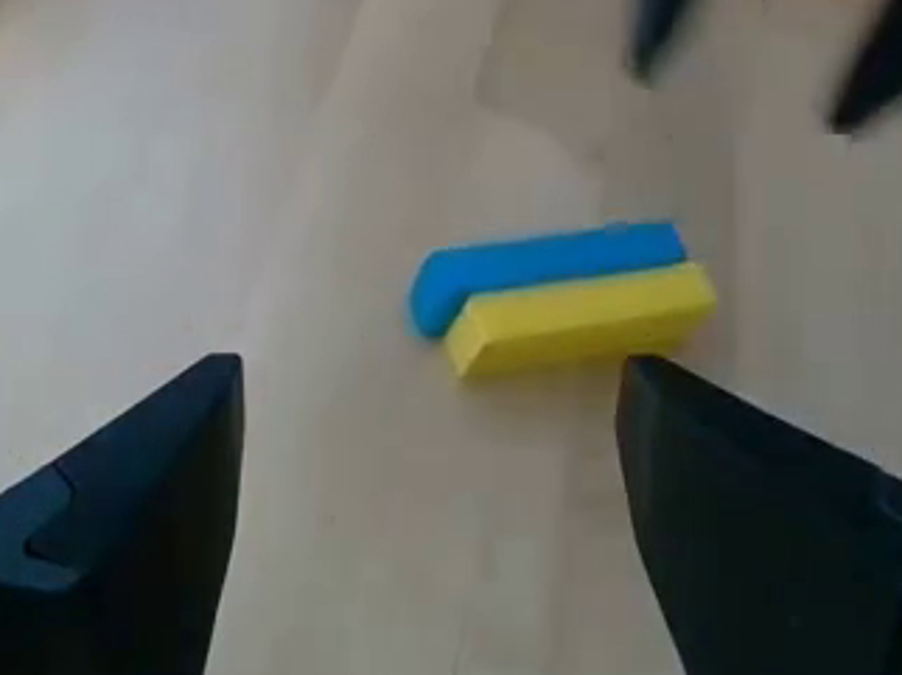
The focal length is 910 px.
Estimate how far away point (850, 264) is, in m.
0.297
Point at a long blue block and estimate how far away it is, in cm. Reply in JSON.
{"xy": [603, 250], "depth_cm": 25.2}
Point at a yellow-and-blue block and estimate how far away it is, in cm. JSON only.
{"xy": [553, 301], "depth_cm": 24.1}
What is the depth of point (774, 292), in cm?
28.6
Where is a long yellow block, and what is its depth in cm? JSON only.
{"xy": [628, 315], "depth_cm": 24.3}
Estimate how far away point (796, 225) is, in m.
0.303
